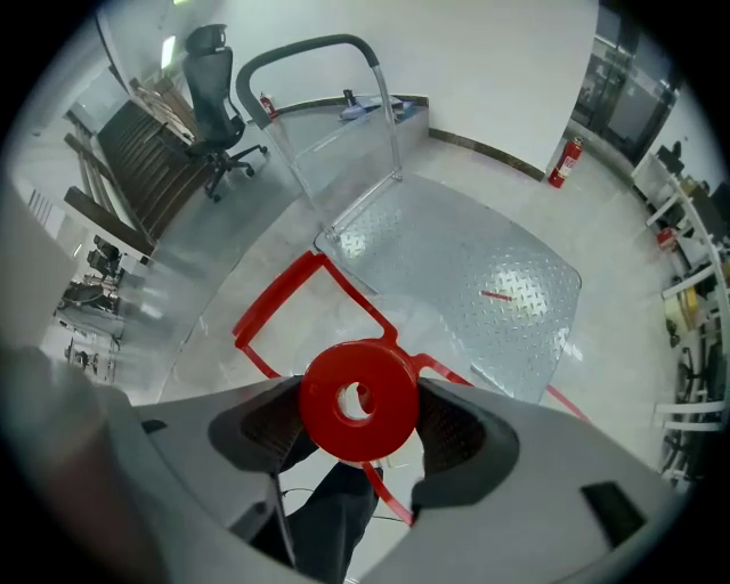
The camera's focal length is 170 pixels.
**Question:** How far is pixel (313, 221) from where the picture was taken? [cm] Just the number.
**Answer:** 89.4

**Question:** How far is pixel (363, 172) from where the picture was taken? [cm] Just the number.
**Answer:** 91.0

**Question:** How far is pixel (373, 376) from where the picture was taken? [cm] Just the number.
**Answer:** 7.7

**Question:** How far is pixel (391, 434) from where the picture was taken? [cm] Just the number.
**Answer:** 7.0

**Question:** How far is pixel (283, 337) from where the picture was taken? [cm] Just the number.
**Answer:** 82.0

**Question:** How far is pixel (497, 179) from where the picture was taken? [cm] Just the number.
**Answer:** 93.4

